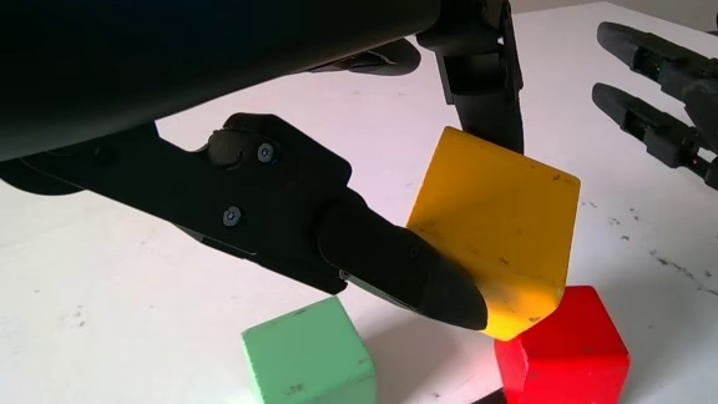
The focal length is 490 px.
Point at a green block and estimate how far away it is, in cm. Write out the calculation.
Location: (312, 365)
Endpoints: (259, 390), (369, 358)
Size in pixels = sqrt((369 - 259)^2 + (390 - 358)^2) = 115 px
True size: about 4.7 cm
Depth = focal length * true size / size in pixels = 490 * 4.7 / 115 = 20.0 cm
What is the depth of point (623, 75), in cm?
62.0
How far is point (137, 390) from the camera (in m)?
0.26
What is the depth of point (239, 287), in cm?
31.5
